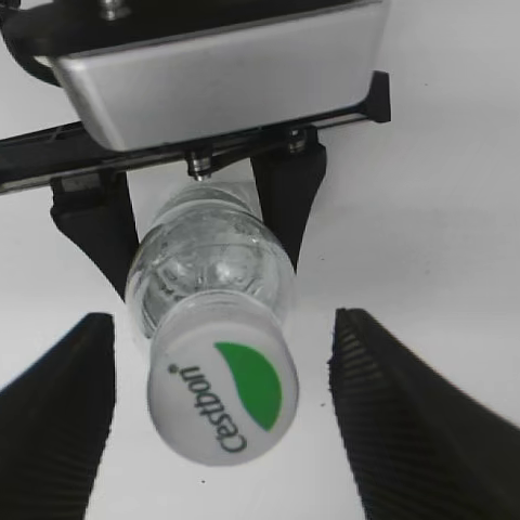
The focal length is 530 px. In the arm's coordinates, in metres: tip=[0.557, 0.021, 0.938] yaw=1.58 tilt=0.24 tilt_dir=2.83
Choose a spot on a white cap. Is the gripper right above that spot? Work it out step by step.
White cap: pixel (222, 395)
Going straight down, the gripper lands at: (227, 351)
Offset right in the image ≈ -0.002 m
Offset up in the image ≈ -0.002 m
Image right, in the arm's axes = (cos(yaw), sin(yaw)) = (cos(1.58), sin(1.58)) = (-0.009, 1.000)
Image up, in the arm's axes = (-sin(yaw), cos(yaw)) = (-1.000, -0.009)
Move = offset right × image right + offset up × image up = -0.002 × (-0.009, 1.000) + (-0.002) × (-1.000, -0.009) = (0.002, -0.002) m
Target = tip + move = (0.557, 0.021) + (0.002, -0.002) = (0.559, 0.019) m
Length of the move = √(0.002² + (-0.002)²) = 0.003 m
Lined up (within 0.02 m)? 0.003 < 0.02, so yes
